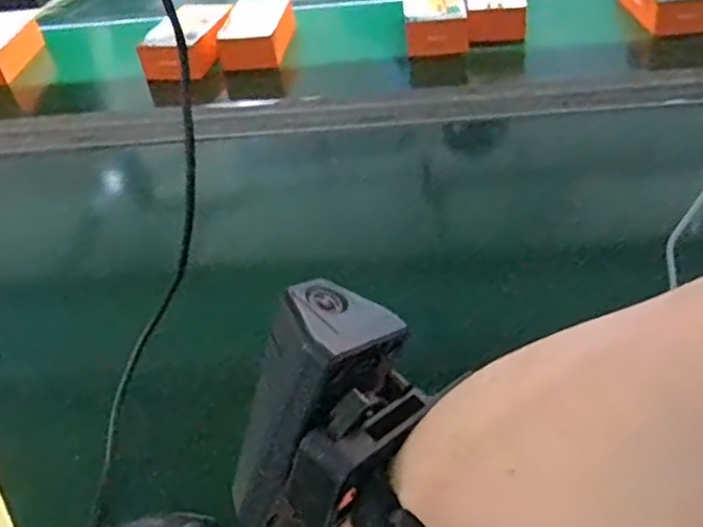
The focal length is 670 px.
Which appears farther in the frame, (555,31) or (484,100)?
(555,31)

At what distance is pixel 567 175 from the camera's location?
93.3 centimetres

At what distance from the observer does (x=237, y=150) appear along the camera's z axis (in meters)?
0.930

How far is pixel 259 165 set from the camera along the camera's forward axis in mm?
942

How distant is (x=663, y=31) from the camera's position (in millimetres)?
1044

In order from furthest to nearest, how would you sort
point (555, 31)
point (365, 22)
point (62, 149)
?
point (365, 22) → point (555, 31) → point (62, 149)

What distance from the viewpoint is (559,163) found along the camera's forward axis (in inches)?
36.40

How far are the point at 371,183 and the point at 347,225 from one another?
7.7 centimetres

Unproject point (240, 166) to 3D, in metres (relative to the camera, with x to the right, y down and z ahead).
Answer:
(-0.152, -0.134, 0.942)

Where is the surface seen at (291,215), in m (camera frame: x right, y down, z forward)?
(-0.086, -0.070, 0.992)

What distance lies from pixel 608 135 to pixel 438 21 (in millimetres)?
329

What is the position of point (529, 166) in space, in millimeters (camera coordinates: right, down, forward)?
(251, -137, 934)

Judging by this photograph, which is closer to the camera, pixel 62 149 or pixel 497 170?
pixel 497 170

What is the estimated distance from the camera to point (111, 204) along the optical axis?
1.069 m

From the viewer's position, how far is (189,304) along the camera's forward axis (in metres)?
0.993

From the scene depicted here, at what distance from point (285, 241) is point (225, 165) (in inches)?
5.81

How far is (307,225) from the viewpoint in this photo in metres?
1.006

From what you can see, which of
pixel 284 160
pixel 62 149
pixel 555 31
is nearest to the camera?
pixel 284 160

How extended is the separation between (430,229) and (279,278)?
24.0 centimetres

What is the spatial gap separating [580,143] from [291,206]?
41.5 cm

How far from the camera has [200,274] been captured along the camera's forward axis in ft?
3.254

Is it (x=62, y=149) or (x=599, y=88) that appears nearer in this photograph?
(x=599, y=88)

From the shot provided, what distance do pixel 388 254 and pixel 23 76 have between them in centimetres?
72.5
